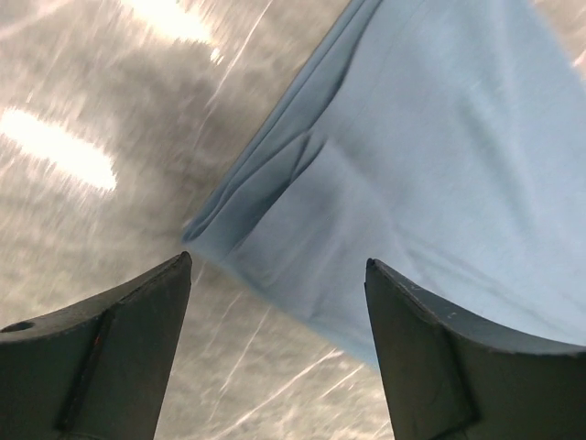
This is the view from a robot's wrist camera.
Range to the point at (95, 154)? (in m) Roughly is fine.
~0.15 meters

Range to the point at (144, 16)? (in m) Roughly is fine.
~0.14 meters

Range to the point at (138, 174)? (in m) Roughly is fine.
~0.16 meters

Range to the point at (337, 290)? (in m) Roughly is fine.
~0.22 meters

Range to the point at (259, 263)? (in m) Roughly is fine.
~0.20 meters

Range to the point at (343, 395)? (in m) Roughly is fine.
~0.26 meters

